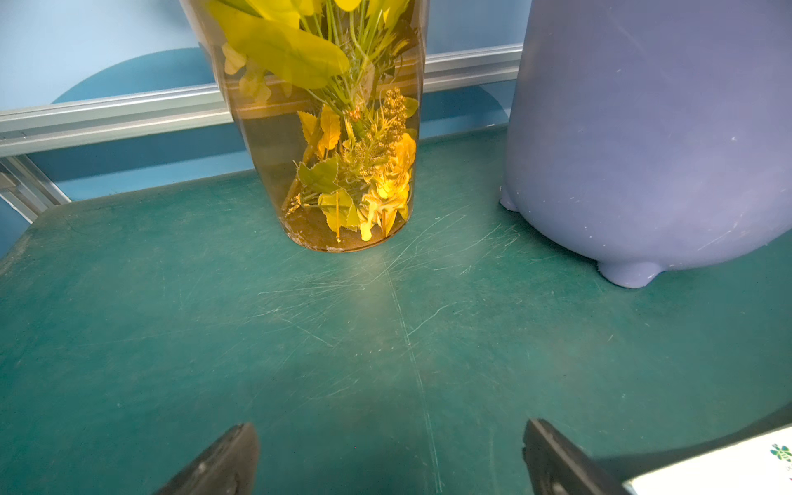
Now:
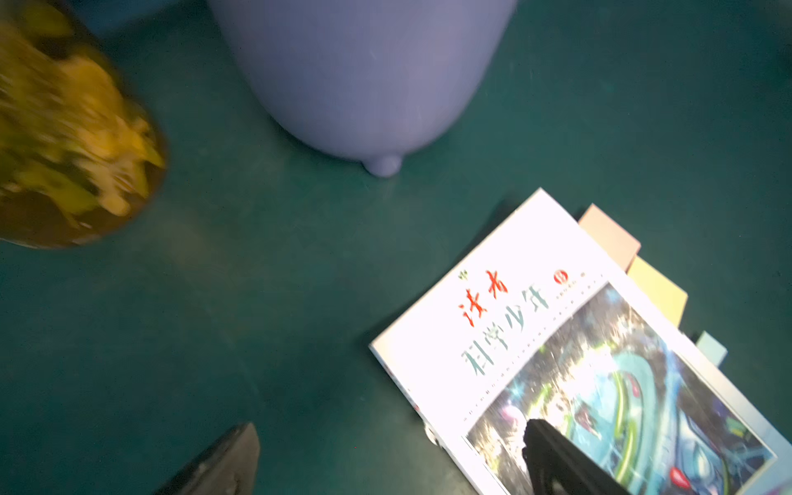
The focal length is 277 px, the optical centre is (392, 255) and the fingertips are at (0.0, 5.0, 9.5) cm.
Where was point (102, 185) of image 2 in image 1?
[369, 215]
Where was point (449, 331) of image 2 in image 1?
out of view
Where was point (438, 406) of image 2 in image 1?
out of view
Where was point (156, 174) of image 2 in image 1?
[398, 223]
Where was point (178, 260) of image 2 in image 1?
[393, 289]
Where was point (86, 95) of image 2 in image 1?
[398, 155]
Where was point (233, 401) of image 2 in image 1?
[404, 453]
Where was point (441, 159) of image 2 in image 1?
[706, 291]
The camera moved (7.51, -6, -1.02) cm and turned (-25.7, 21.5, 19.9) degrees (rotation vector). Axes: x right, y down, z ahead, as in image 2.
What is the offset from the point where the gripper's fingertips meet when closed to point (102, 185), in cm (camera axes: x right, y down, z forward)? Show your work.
In image 1: (369, 215)
Lens distortion: small
With the camera's turn undone = (369, 215) rotated by (25.7, -21.5, -19.9) degrees = (195, 91)
Disparity in y = 91 - 185 = -94 px
Pixels from centre = 91 - 255 = -164 px
Depth = (focal length * move down - pixels from centre * move ahead) / disparity = (277 * (-6) - (-164) * (-1.02)) / (-94) = (-1662 - 167.28) / (-94) = -1829.28 / (-94) = 19.5 cm
Right of the camera: about -20.5 cm
Down from the camera: about -4.7 cm
Offset = (right, down, depth) - fingertips = (-20.5, -4.7, 19.5) - (0.0, 5.0, 9.5) = (-20.5, -9.7, 10.0) cm
Between the fingers? no
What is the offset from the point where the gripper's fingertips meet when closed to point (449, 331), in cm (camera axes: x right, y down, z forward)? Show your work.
In image 1: out of view, so can't triangulate
Estimated depth: about 19.9 cm
Right of the camera: about 4.1 cm
Down from the camera: about 5.1 cm
Offset = (right, down, depth) - fingertips = (4.1, 5.1, 19.9) - (0.0, 5.0, 9.5) = (4.1, 0.1, 10.4) cm
Between the fingers? no
